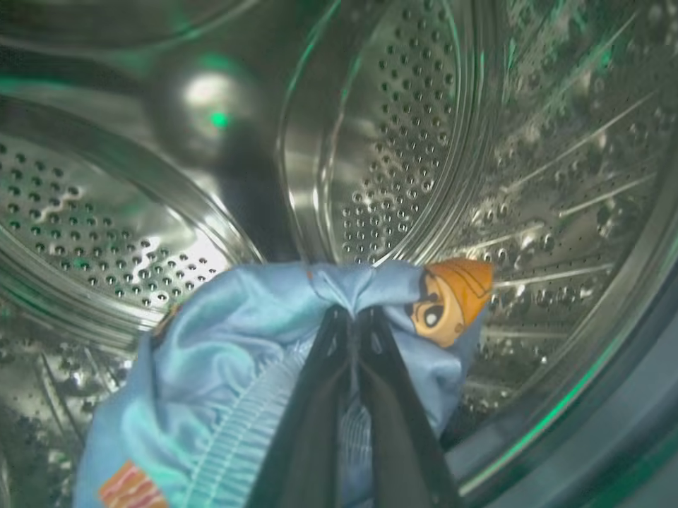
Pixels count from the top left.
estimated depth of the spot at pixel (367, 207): 35.8 cm.
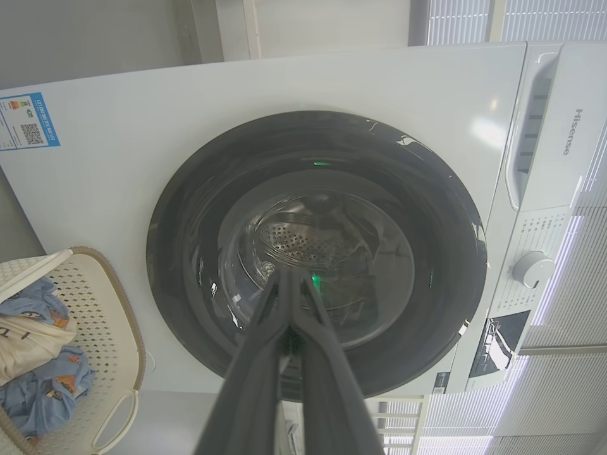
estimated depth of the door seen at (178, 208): 41.4 cm.
